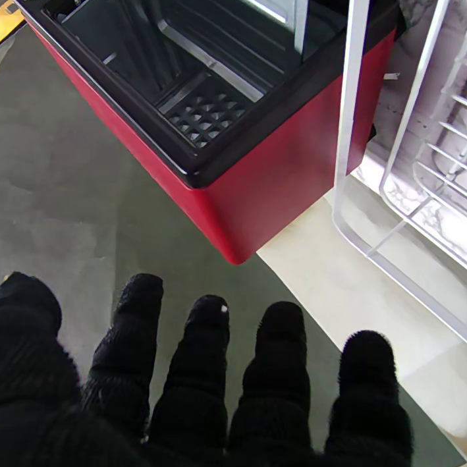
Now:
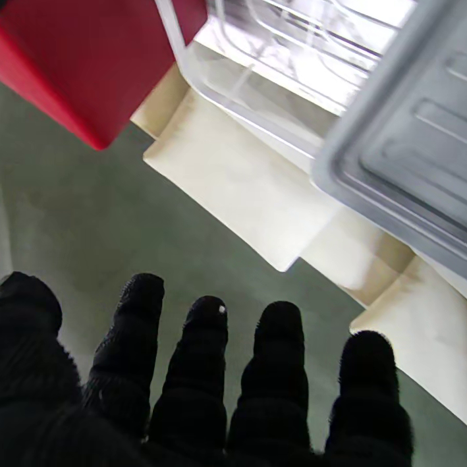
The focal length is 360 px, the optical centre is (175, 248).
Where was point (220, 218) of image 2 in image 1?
[319, 322]
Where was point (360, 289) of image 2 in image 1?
[464, 437]
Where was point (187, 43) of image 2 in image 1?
[337, 182]
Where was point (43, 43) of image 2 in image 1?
[229, 200]
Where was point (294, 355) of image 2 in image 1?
on the gripper
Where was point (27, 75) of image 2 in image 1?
[204, 215]
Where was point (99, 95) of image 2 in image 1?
[253, 228]
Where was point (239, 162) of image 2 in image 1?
[348, 270]
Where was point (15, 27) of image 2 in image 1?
[216, 193]
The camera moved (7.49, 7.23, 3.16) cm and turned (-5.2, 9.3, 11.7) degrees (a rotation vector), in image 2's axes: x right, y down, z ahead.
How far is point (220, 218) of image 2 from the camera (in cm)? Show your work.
Match in image 1: (319, 322)
Lens distortion: small
With the camera's turn undone = (319, 322) rotated by (5.2, -9.3, -11.7) degrees = (262, 263)
Shift in y = 263 - 218 = 45 px
Pixels from centre = 263 - 248 = 15 px
Depth = (focal length · move down - pixels from centre · move ahead) / shift = (360 · 7.23 - 15 · 3.16) / 45 = (2602.8 - 47.4) / 45 = 2555.4 / 45 = 56.8 cm
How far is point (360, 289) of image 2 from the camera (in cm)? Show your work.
Match in image 1: (464, 437)
Lens distortion: too large to triangulate
Estimated depth ≈ 52.0 cm
